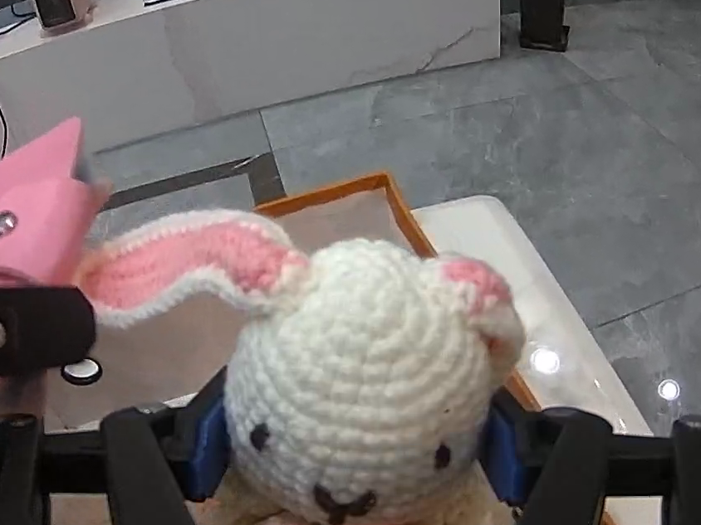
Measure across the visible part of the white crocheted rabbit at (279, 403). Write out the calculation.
Physical size ≈ 4.4 cm
Opposite edges: (261, 493), (311, 255)
Apparent size = sqrt((311 - 261)^2 + (493 - 255)^2) = 243 px
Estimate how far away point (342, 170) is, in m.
1.217
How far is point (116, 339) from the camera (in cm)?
30.3
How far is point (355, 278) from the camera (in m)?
0.106
